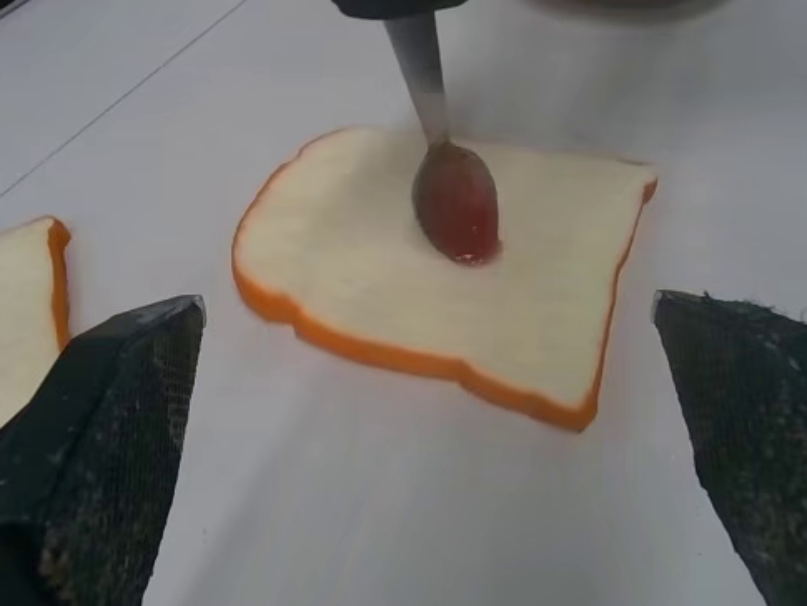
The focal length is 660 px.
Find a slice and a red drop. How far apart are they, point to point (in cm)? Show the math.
Slice: at (333, 260), depth: about 24.4 cm
Red drop: at (455, 195), depth: about 22.5 cm
Gap in the image plane: about 4.8 cm
Depth gap = 24.4 - 22.5 = 1.9 cm
Distance = sqrt(gap in the image plane^2 + depth gap^2) = sqrt(4.8^2 + 1.9^2) = 5.2 cm
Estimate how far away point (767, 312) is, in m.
0.080
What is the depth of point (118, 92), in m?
0.351
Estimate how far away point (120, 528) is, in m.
0.069
